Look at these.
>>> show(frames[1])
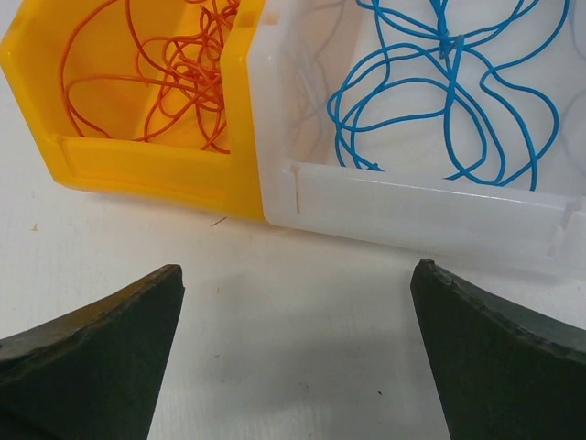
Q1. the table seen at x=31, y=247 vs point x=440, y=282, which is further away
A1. table seen at x=31, y=247

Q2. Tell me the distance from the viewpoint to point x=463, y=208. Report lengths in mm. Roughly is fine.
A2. 123

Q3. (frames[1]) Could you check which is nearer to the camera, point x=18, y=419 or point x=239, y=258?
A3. point x=18, y=419

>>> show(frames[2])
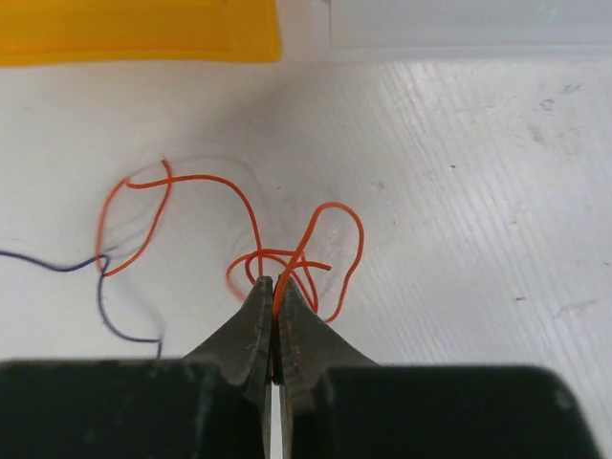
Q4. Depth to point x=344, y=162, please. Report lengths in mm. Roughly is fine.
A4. 180

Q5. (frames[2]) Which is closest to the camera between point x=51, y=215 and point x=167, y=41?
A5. point x=167, y=41

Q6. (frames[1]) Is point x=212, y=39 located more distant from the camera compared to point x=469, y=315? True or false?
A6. true

